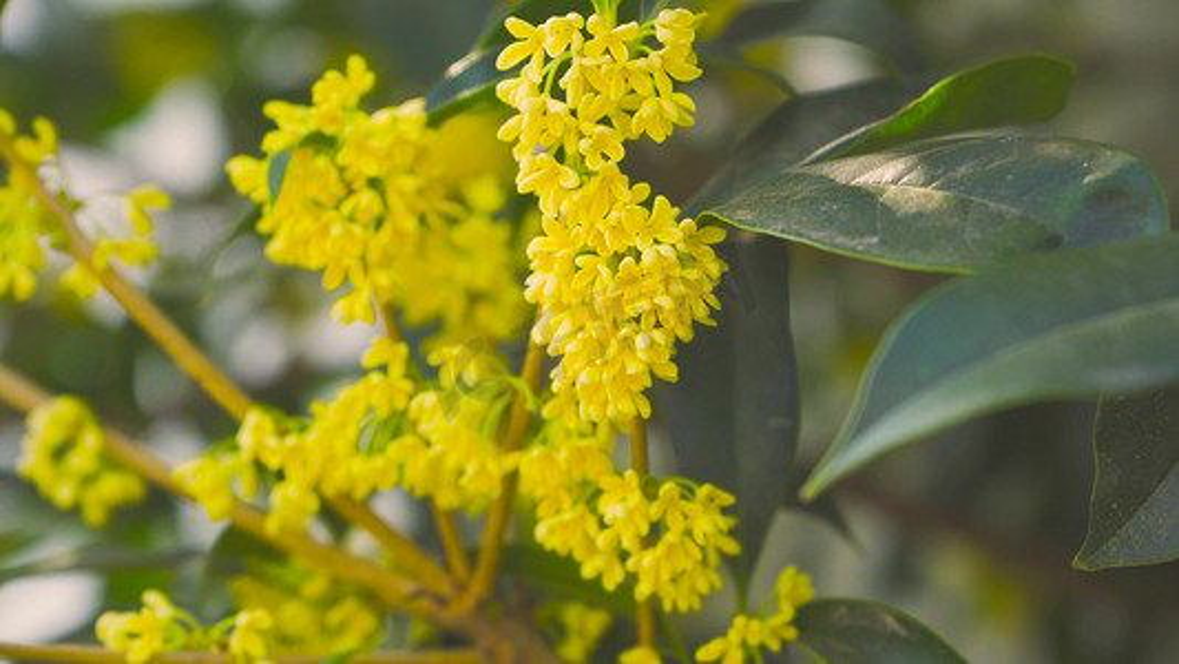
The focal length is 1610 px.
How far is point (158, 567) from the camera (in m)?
0.370
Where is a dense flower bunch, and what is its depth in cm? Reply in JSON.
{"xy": [372, 443], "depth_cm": 31.0}
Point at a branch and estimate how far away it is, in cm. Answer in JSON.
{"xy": [505, 485], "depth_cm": 30.7}
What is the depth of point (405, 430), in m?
0.308
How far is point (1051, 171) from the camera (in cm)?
24.9
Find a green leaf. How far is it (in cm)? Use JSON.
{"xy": [956, 202], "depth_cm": 25.0}
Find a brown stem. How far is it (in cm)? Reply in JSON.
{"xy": [439, 514], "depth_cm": 32.5}
